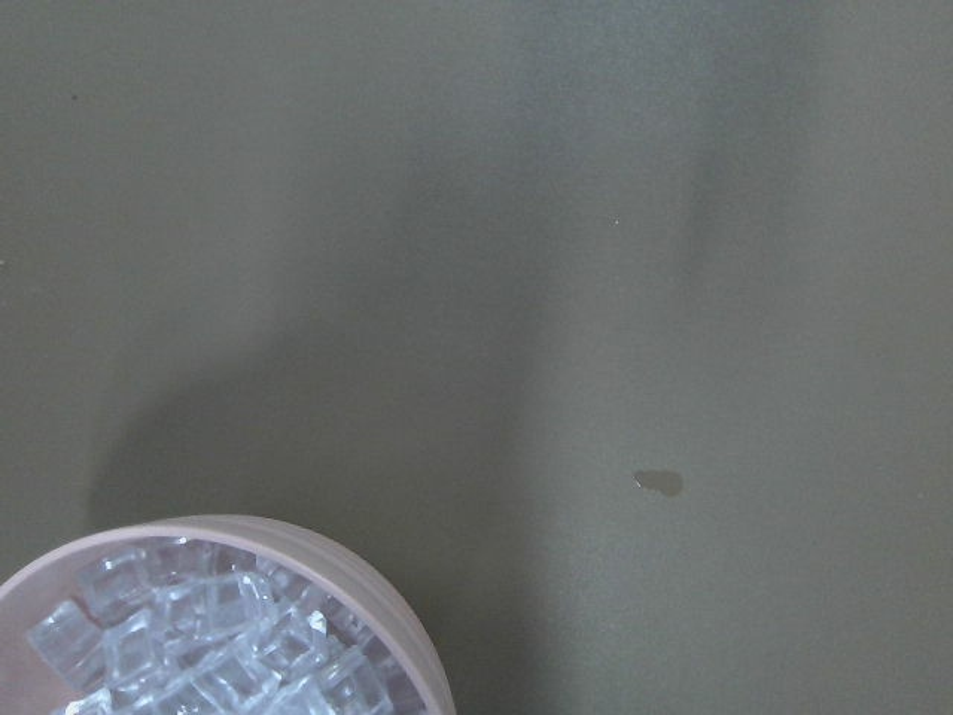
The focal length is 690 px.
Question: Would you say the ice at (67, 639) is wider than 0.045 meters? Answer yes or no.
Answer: no

